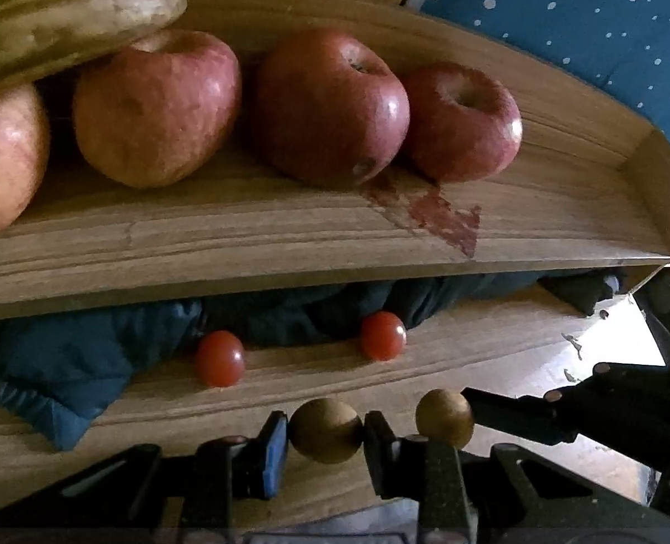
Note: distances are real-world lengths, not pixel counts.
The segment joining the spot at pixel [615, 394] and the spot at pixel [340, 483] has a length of 129 millimetres.
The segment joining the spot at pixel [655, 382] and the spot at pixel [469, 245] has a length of 109 millimetres.
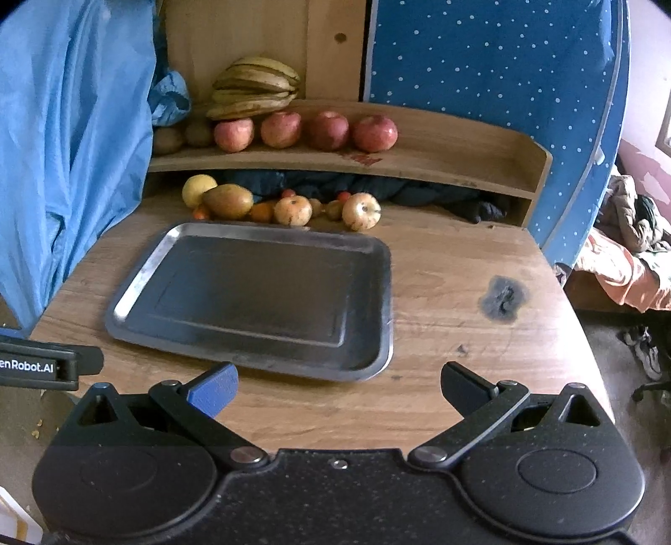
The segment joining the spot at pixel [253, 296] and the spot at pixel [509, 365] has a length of 278 millimetres.
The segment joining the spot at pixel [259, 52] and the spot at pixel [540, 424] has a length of 574 millimetres.
